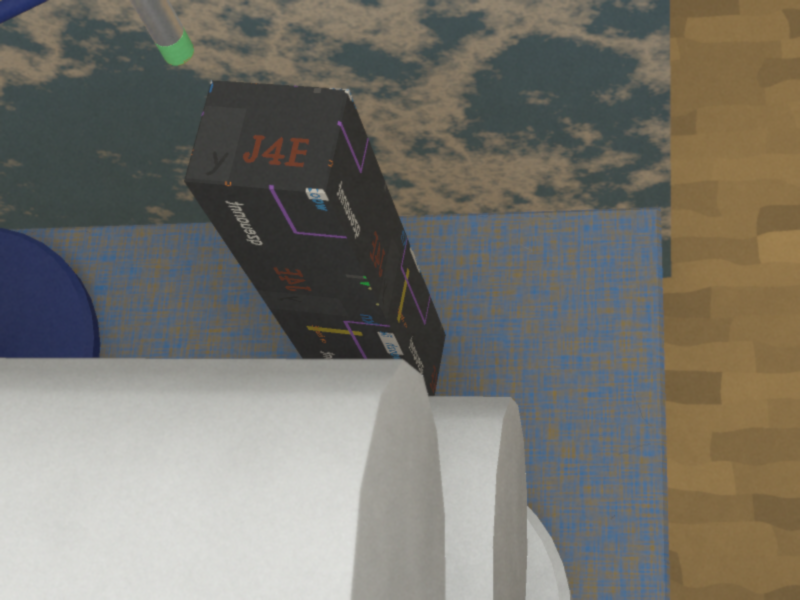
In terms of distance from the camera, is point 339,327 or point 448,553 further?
point 339,327

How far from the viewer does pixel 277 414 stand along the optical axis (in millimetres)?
238

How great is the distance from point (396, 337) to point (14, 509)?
0.30 meters

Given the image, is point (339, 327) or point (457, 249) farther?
point (457, 249)

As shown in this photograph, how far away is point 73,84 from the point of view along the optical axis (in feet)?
3.63

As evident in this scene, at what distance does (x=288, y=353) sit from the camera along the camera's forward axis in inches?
24.82

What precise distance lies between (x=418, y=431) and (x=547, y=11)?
0.75m

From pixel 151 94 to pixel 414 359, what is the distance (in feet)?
2.02

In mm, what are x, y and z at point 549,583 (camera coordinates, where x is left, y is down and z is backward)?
(-57, 108, -532)

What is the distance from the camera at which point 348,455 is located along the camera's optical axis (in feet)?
0.75

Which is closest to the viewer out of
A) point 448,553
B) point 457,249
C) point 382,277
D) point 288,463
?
point 288,463

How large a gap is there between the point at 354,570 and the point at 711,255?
3.972 feet

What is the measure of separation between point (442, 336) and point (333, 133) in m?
0.20

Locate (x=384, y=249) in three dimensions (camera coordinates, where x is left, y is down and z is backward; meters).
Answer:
(0.006, -0.018, -0.498)

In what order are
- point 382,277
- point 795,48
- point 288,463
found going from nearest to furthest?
point 288,463
point 382,277
point 795,48

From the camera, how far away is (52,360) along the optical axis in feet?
0.89

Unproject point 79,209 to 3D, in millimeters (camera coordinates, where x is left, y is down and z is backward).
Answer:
(302, -85, -1311)

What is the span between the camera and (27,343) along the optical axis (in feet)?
2.10

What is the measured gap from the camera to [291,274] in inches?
19.17

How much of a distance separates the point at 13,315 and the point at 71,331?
3.1 centimetres

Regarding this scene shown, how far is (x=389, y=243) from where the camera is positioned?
1.654ft

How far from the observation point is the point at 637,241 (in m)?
0.62

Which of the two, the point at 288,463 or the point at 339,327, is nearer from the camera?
the point at 288,463
